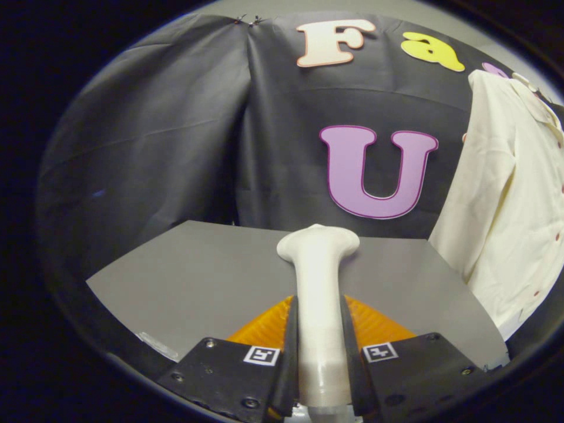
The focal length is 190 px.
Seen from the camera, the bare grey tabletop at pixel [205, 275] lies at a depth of 0.227 m.
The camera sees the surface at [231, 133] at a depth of 0.453 m.
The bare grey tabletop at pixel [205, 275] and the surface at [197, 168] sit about 0.300 m from each other.
